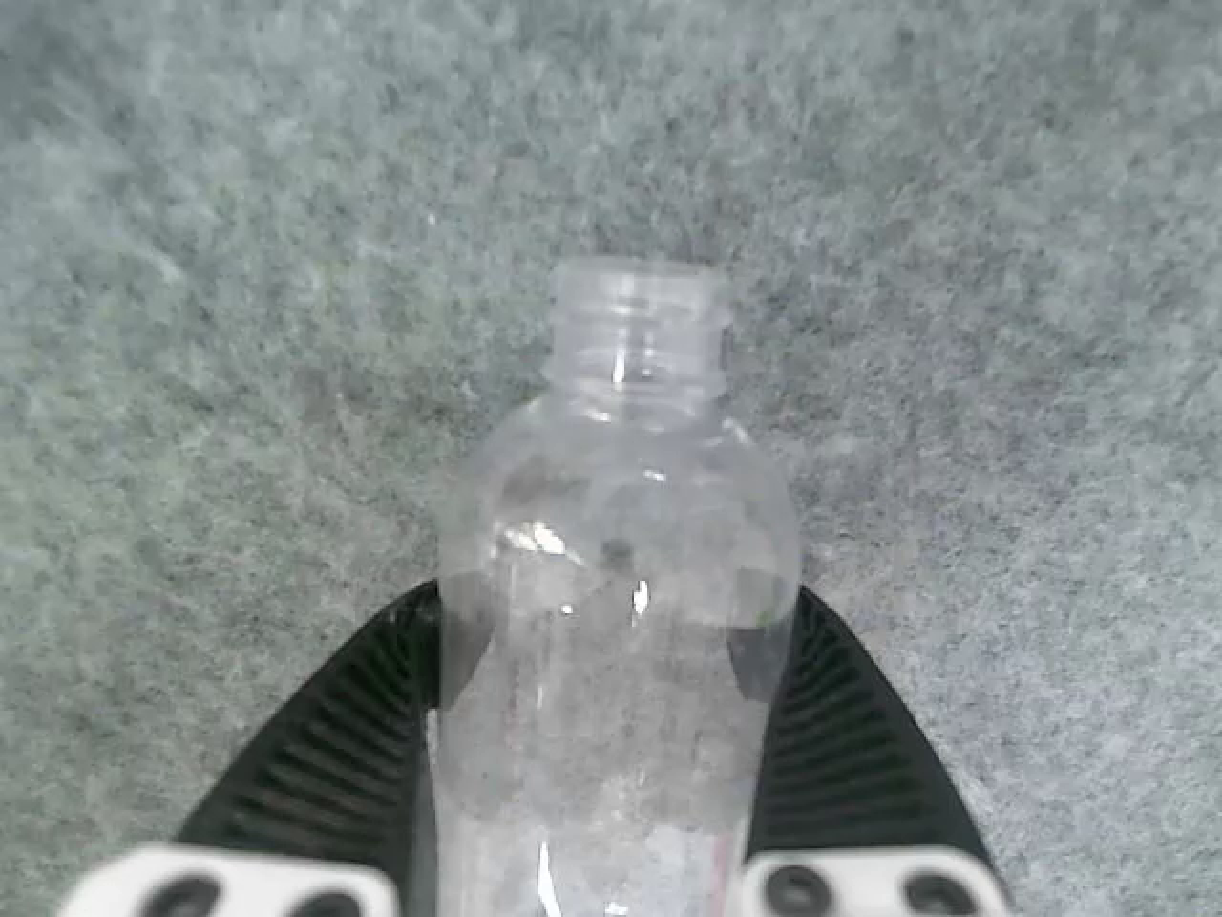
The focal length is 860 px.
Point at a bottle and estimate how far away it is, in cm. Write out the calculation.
Location: (621, 553)
Opposite edges: (442, 585), (795, 593)
Size in the image = sqrt((795 - 442)**2 + (593 - 585)**2) = 353 px
Real size ~ 5.3 cm
Depth = focal length * real size / size in the image = 860 * 5.3 / 353 = 12.9 cm
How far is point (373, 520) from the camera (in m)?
0.130
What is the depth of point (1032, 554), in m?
0.146
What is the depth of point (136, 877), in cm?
7.0
